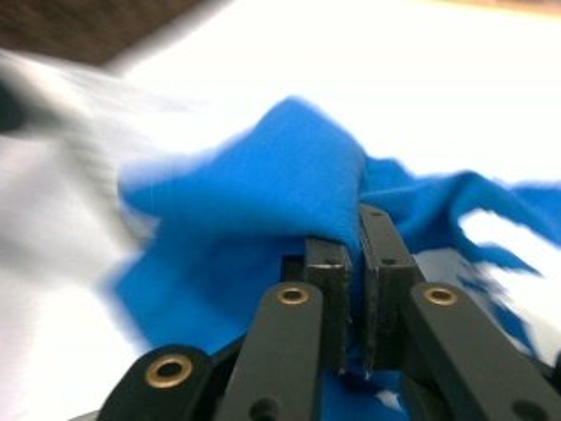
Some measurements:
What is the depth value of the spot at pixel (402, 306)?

3 inches

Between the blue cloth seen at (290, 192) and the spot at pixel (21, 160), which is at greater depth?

the spot at pixel (21, 160)

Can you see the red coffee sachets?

no

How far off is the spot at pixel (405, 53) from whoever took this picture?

11 inches

